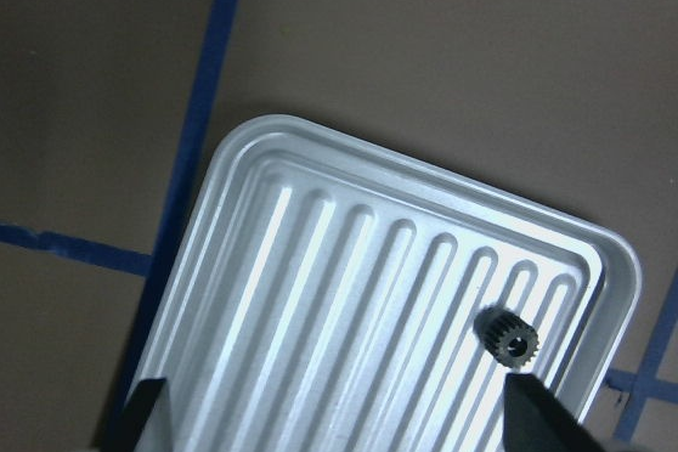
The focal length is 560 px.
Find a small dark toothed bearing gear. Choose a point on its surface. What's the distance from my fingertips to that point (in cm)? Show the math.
Where the fingertips would meet: at (334, 394), depth ~ 16.0 cm
Small dark toothed bearing gear: at (506, 335), depth ~ 24.4 cm
Forward = object depth - fingertip depth = 24.4 - 16.0 = 8.4 cm
Right of the fingertips ~ 8.0 cm
Down from the fingertips ~ 0.6 cm
Straight-line distance = sqrt(forward**2 + right**2 + down**2) = sqrt(8.4**2 + 8.0**2 + 0.6**2) = 11.6 cm
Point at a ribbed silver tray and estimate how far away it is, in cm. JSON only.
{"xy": [317, 350], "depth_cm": 25.2}
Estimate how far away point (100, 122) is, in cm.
23.2
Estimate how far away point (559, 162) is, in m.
0.250
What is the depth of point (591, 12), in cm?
24.0
